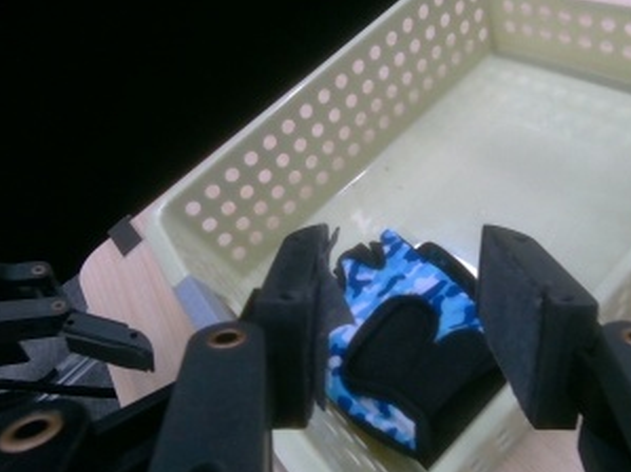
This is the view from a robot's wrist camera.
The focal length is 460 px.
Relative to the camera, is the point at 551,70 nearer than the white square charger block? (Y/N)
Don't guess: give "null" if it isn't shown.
null
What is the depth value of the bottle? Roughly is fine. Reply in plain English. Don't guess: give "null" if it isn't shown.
null
